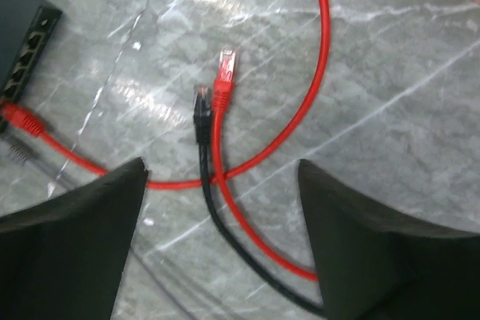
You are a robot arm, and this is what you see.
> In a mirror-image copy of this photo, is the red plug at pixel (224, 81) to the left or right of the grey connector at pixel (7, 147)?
left
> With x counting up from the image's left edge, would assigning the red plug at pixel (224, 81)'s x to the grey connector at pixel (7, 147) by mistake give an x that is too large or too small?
too large
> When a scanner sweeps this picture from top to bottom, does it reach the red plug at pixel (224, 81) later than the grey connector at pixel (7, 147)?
no
